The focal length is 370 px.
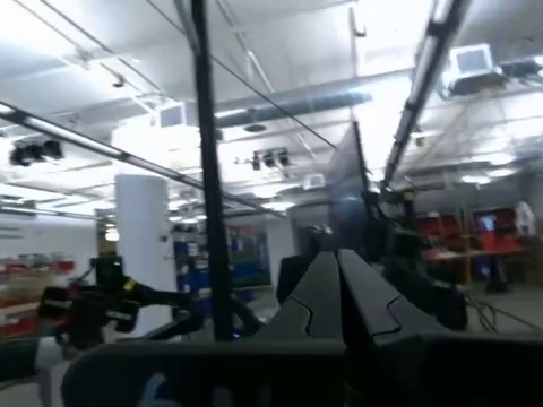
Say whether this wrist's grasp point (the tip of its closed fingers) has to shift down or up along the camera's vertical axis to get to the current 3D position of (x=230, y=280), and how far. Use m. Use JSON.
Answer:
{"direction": "down", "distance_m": 0.155}

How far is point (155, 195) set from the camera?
498.9 centimetres

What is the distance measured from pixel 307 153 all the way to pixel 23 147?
132.41 inches

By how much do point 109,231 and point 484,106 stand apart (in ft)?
17.164

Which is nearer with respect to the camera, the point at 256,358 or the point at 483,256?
the point at 256,358

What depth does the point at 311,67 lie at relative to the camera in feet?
11.305

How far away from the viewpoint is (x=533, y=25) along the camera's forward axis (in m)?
2.912

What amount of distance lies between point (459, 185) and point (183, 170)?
388.3 cm

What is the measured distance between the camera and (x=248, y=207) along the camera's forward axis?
16.957ft

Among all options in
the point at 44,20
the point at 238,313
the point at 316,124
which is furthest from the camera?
the point at 316,124

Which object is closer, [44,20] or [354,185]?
[354,185]

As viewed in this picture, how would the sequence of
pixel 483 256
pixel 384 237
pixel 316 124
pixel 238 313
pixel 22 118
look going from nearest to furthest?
pixel 384 237 < pixel 238 313 < pixel 22 118 < pixel 316 124 < pixel 483 256

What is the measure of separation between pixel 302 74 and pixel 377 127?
4.211ft

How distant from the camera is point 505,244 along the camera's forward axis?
4.986 metres

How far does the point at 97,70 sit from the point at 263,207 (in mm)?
2648

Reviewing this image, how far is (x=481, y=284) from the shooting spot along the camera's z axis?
507.8 cm

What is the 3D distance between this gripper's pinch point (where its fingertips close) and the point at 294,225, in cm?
515.2

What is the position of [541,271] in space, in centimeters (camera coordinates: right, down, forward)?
(357.8, 90.9, 459.8)

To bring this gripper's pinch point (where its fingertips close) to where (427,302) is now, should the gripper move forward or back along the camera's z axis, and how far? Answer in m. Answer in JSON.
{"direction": "forward", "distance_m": 0.462}

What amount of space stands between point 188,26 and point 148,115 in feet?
11.255

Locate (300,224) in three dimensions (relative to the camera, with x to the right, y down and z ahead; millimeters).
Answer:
(422, 302, 5243)

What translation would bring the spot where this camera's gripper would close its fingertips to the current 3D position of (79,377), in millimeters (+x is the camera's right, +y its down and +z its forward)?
(-36, -2, -72)

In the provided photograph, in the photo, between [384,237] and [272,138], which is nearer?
[384,237]

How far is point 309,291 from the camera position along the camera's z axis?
0.077 metres

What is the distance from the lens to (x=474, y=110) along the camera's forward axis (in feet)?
13.293

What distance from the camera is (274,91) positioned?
3723 millimetres

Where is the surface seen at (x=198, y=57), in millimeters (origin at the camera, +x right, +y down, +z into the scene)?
(-159, -322, 818)
